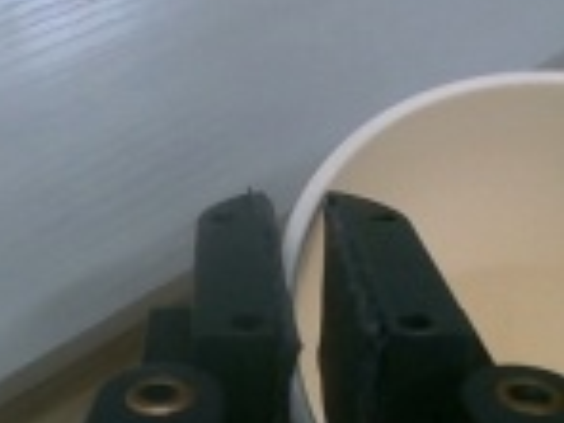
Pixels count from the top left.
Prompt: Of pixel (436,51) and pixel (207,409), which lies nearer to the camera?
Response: It's pixel (207,409).

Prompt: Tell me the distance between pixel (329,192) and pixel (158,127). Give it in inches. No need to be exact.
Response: Around 4 in, point to point.

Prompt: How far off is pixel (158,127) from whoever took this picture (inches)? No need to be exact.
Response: Its depth is about 8 in.

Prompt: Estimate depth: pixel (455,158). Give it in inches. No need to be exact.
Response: Looks like 7 in.

